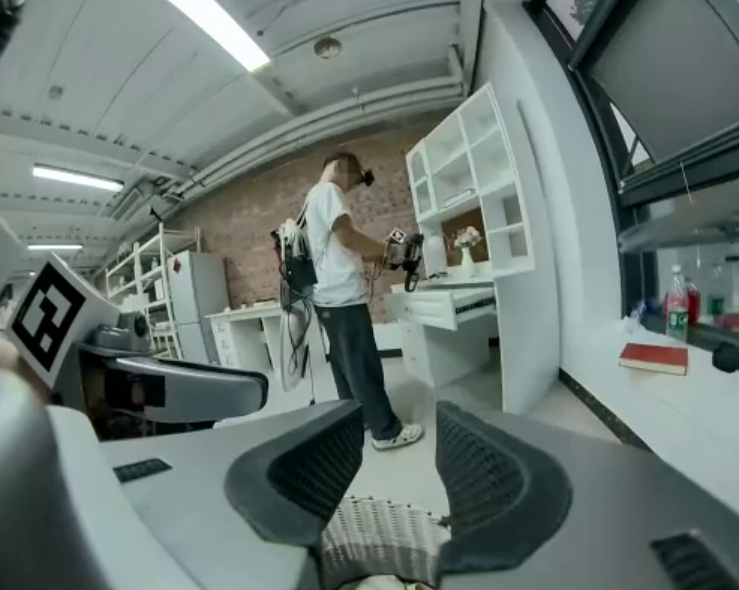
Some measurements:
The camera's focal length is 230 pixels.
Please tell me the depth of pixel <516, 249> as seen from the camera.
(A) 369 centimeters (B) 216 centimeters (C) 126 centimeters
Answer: C
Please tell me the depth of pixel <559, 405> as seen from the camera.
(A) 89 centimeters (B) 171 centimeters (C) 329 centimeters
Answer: A
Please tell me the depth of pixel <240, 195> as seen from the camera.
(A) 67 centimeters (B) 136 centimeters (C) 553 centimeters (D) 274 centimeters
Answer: D
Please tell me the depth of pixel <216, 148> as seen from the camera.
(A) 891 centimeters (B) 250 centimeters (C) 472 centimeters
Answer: B
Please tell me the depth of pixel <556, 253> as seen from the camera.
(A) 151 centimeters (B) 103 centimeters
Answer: B
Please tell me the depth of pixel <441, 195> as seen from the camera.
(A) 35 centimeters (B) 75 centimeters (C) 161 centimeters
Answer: C
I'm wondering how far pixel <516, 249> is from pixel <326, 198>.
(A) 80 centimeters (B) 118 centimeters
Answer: B
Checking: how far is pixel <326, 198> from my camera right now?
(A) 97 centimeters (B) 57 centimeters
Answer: A
